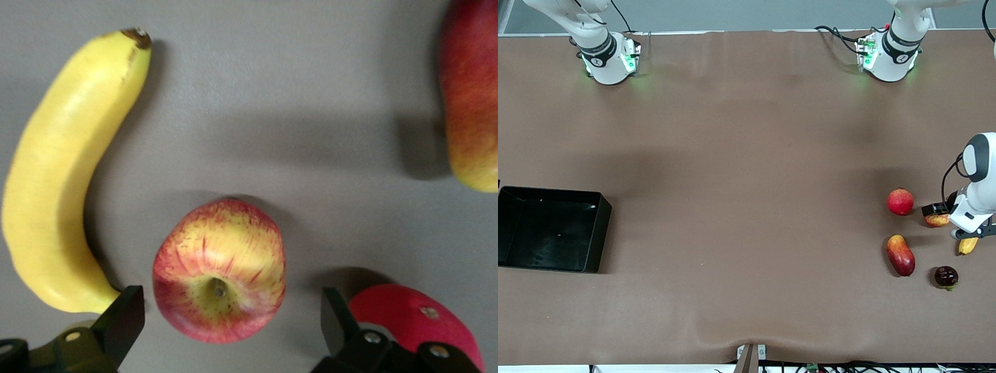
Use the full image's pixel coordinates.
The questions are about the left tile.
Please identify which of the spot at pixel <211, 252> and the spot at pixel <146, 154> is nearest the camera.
the spot at pixel <211, 252>

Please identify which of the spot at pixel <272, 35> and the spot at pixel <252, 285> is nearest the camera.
the spot at pixel <252, 285>

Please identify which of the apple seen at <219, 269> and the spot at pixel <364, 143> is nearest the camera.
the apple seen at <219, 269>

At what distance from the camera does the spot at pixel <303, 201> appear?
about 7.8 inches

